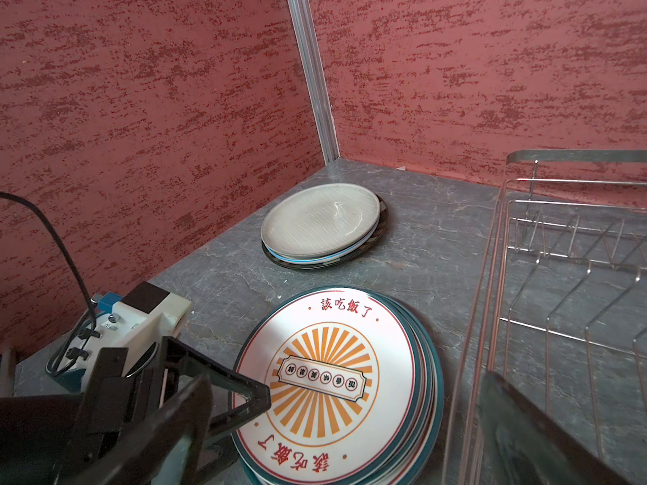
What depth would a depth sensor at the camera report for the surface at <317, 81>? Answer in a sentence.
Relative to the camera, the surface at <317, 81> sits at a depth of 67.4 centimetres.

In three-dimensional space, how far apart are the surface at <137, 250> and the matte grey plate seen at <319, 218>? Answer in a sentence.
Measured point to point, the surface at <137, 250> and the matte grey plate seen at <319, 218> are 36.0 centimetres apart.

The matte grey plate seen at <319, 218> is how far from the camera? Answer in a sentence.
Looking through the camera, the matte grey plate seen at <319, 218> is about 48.9 centimetres away.

